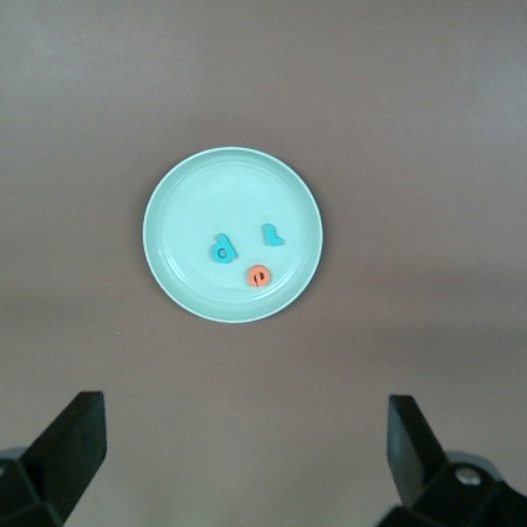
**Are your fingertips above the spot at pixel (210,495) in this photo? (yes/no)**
yes

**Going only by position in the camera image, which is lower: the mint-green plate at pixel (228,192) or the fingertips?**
the fingertips

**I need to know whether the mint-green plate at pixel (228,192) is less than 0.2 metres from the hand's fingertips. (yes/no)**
no

